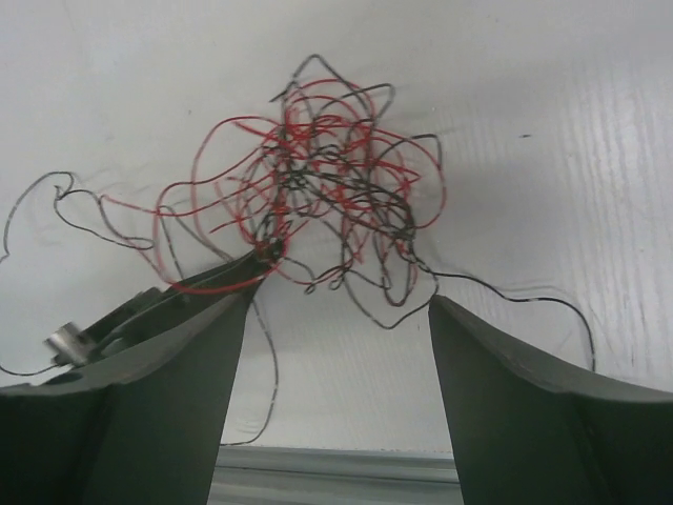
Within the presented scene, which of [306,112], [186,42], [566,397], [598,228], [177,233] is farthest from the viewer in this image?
[177,233]

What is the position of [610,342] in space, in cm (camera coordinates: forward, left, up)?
(22.2, -14.8, -5.0)

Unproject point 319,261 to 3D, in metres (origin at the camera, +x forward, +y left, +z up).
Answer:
(0.277, 0.013, -0.007)

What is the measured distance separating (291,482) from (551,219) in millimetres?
280

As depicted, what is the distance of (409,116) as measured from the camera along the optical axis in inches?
9.25

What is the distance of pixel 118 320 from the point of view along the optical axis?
192 mm

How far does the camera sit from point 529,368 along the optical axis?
81 millimetres

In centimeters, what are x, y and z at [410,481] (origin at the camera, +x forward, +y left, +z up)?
(28.8, -5.0, -16.3)

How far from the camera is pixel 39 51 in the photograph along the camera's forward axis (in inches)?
13.26

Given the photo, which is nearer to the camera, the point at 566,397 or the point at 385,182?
the point at 566,397

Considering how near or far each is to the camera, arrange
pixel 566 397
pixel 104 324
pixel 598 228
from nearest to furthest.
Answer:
pixel 566 397 < pixel 104 324 < pixel 598 228

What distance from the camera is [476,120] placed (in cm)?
22.3

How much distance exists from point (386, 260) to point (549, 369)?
0.180m

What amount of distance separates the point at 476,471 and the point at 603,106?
187mm

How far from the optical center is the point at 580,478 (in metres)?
0.061

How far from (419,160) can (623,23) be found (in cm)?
11.1

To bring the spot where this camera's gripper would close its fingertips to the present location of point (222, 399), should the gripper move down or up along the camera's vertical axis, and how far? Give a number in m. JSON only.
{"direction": "down", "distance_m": 0.027}

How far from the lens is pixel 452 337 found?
12.1cm

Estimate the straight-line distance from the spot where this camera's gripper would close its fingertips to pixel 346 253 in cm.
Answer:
12.0

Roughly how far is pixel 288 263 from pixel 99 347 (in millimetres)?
131

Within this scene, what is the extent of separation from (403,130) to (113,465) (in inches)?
8.41

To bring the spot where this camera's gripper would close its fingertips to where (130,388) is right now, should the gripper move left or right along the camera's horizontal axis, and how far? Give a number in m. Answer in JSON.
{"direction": "left", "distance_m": 0.034}

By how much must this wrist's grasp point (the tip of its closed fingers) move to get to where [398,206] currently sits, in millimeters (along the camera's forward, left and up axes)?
(96, -36, 44)

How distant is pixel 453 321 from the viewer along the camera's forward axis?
121mm

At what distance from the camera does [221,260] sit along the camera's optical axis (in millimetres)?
307

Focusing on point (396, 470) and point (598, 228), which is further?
point (396, 470)

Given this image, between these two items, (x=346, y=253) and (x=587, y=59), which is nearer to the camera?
(x=587, y=59)
